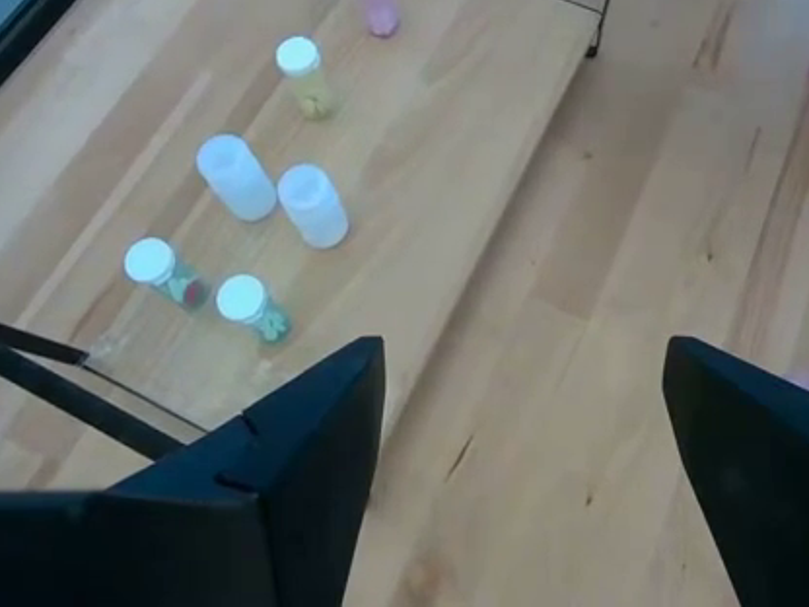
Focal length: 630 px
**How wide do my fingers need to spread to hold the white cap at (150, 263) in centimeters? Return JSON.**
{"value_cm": 2.8}

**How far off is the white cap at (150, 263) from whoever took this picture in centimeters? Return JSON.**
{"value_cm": 35.8}

